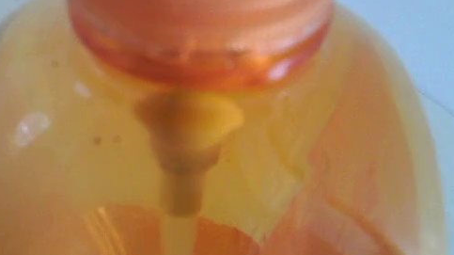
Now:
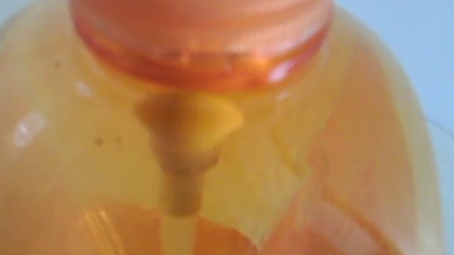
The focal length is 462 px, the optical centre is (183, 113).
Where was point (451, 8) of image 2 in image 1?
out of view
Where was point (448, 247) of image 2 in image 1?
[447, 226]
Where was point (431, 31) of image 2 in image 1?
[437, 8]
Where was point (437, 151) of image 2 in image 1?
[437, 131]
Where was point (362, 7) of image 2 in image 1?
out of view
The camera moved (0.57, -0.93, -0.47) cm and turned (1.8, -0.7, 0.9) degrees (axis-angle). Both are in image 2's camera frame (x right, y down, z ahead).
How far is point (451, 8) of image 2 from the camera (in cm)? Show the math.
Same point in image 1: out of view, so can't triangulate
Estimated depth ≈ 39.2 cm
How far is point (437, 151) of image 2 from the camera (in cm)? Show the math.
Same point in image 1: (437, 131)
Lens distortion: small
With the camera's turn undone = (437, 131) rotated by (-1.8, 0.7, -0.9) degrees = (445, 142)
Parallax in y = 142 - 151 = -9 px, too small to triangulate
Estimated depth ≈ 48.9 cm
